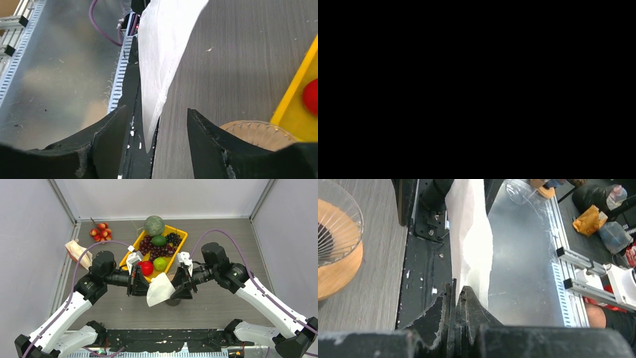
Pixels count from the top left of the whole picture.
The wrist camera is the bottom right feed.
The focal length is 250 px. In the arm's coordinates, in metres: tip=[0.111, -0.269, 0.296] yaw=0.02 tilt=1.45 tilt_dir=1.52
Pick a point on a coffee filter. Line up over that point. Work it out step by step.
Coffee filter: pixel (470, 232)
Where the gripper would land: (456, 289)
Offset right in the image ≈ -0.010 m (as if seen from straight overhead; perspective puts the point's pixel right of the landing spot)
Offset up in the image ≈ 0.018 m
Image right, in the arm's axes = (cos(yaw), sin(yaw)) = (cos(0.02), sin(0.02)) = (1.000, 0.020)
Image up, in the arm's axes = (-sin(yaw), cos(yaw)) = (-0.020, 1.000)
Move = offset right · image right + offset up · image up = -0.010 · (1.000, 0.020) + 0.018 · (-0.020, 1.000) = (-0.010, 0.018) m
Target = tip + move = (0.111, -0.269) + (-0.010, 0.018) = (0.101, -0.251) m
Distance to move = √((-0.010)² + 0.018²) = 0.021 m
Already lined up (within 0.02 m)? 0.021 ≥ 0.02, so no
